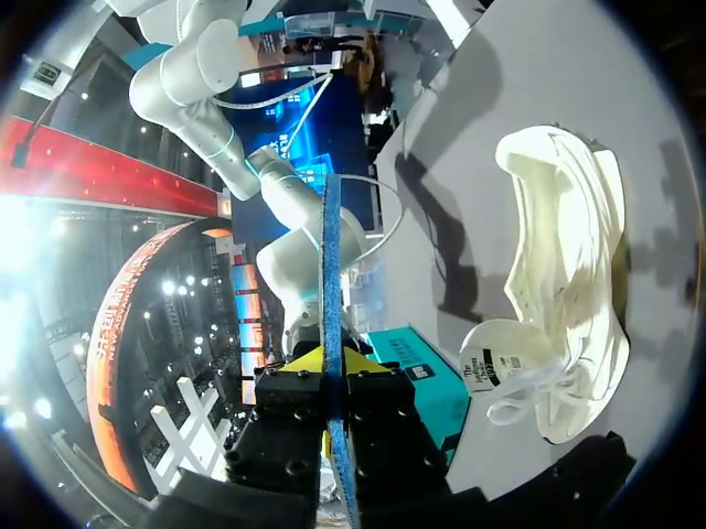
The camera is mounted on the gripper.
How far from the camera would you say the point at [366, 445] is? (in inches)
~2.4 in
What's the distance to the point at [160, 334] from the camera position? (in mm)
~3849 mm
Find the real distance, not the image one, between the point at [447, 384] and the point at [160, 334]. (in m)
~5.686 m
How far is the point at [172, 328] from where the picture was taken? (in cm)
~431.7 cm
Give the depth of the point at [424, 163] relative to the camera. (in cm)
~48.4 cm
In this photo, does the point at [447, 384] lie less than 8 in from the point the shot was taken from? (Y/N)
N
